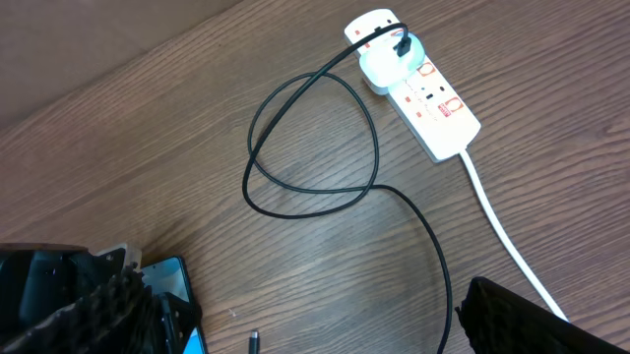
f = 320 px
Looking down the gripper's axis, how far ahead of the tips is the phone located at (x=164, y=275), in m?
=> That'd be 0.240 m.
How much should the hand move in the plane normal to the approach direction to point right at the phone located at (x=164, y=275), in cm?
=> The gripper should go 18.8 cm to the left and 21.2 cm down.
